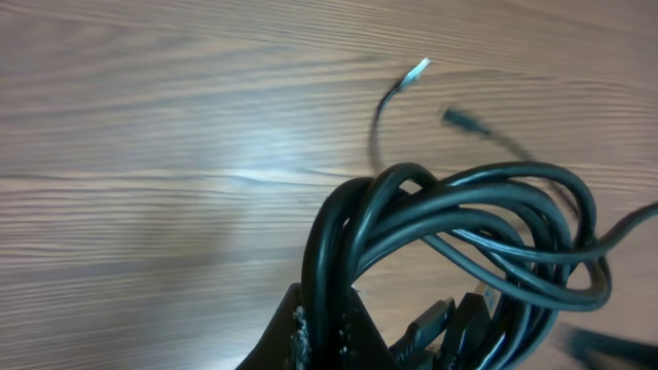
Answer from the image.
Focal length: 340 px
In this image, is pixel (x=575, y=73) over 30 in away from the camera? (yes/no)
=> No
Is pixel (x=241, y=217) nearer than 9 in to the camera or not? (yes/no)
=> No
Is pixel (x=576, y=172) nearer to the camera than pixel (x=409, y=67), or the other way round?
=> In the depth comparison of pixel (x=409, y=67) and pixel (x=576, y=172), the closer one is pixel (x=409, y=67).
